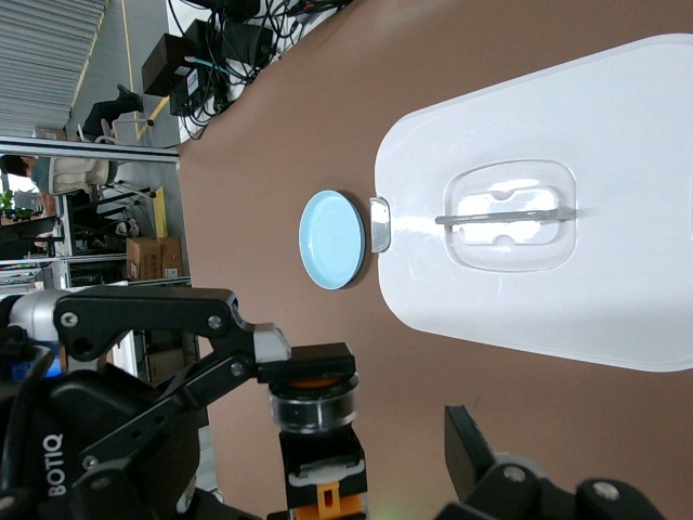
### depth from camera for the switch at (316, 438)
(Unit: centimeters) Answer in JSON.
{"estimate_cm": 12.4}

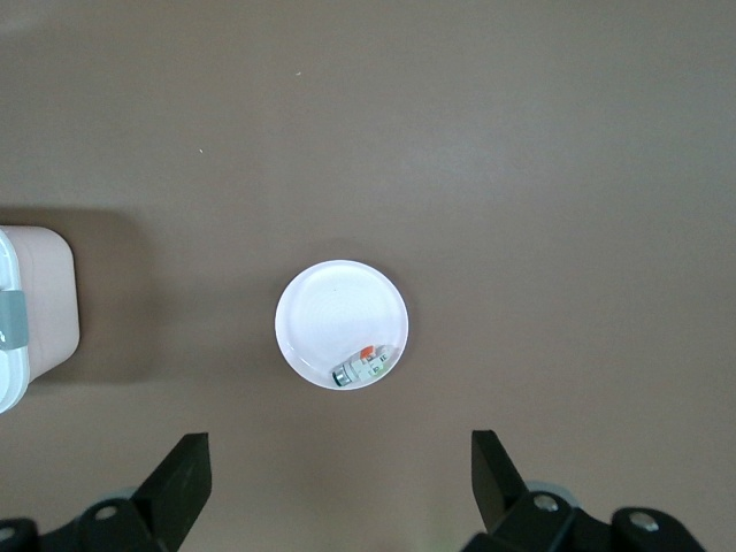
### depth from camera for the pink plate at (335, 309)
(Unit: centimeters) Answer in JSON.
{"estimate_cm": 62.8}

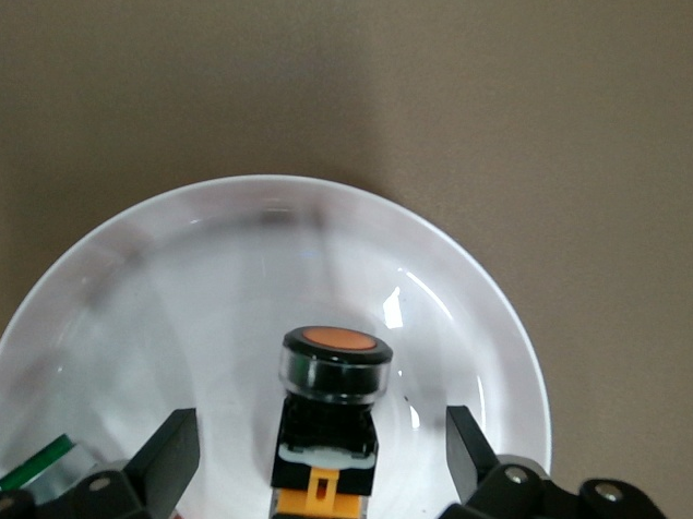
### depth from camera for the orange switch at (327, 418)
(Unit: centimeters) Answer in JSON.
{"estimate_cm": 12.0}

